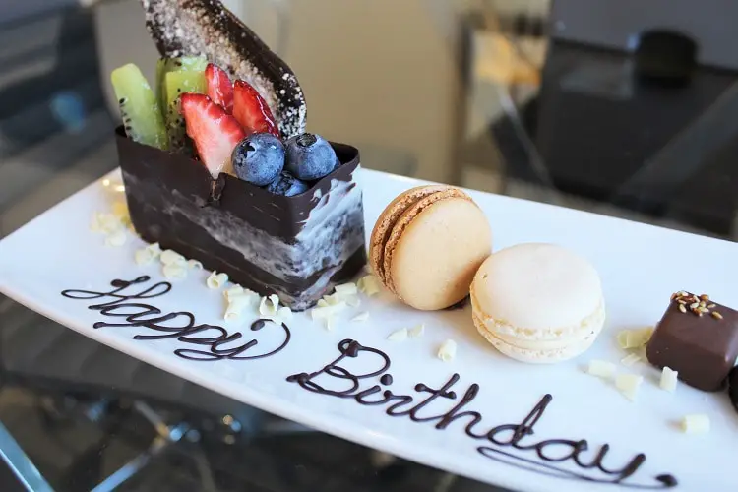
| distance from the chocolate cake slice at x=250, y=222 to the kiwi slice at x=139, y=107 | 0.066 meters. |
| true width of the cream colored macaron at x=538, y=302 | 0.043 meters. |
| the kiwi slice at x=139, y=107 grip opening | 0.014 meters. |
| longest extent of the sliced strawberry at x=211, y=131 | 0.030 meters. |
| distance from camera to the blueberry at x=310, y=156 | 0.359 meters. |
